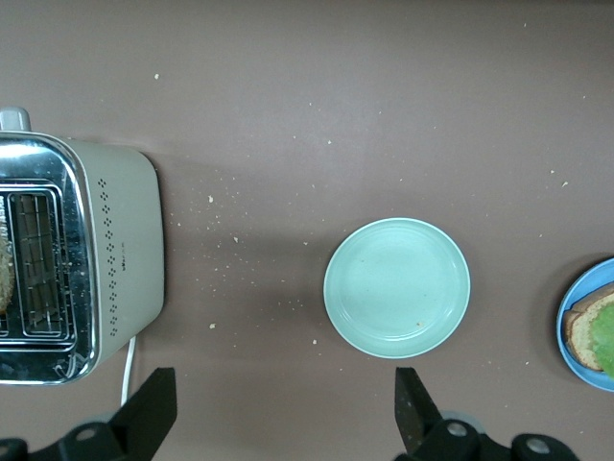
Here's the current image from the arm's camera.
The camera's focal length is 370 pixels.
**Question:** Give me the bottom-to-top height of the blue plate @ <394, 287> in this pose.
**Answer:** It's 1.8 cm tall.

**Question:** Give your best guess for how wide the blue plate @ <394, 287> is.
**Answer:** That'd be about 19.8 cm.

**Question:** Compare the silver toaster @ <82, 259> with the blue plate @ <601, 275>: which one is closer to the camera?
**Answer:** Looks like the silver toaster.

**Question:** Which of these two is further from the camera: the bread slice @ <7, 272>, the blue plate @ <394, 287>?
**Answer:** The blue plate, it's more distant.

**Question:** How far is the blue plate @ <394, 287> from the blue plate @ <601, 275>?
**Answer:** 28.3 cm

